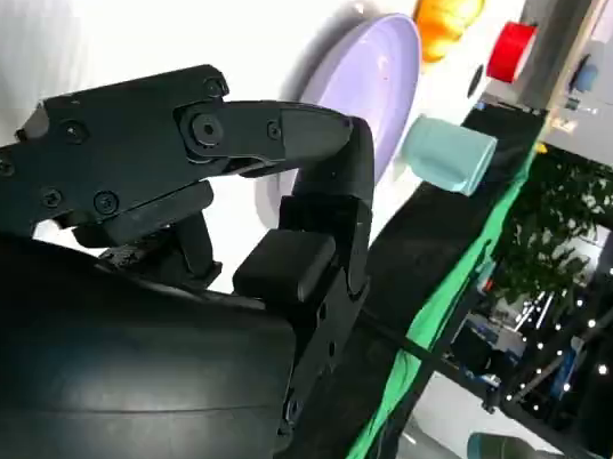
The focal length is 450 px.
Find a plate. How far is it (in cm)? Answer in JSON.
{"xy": [367, 81], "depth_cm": 37.8}
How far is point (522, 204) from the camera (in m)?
4.19
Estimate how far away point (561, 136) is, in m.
2.38
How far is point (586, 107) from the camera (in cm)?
217.8
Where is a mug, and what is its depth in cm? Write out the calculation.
Position in the image: (446, 155)
Endpoints: (436, 186), (456, 124)
Span in pixels = √((456 - 436)² + (186 - 124)²) = 65 px
Actual span ≈ 8.0 cm
Depth = focal length × actual span / span in pixels = 450 × 8.0 / 65 = 55.4 cm
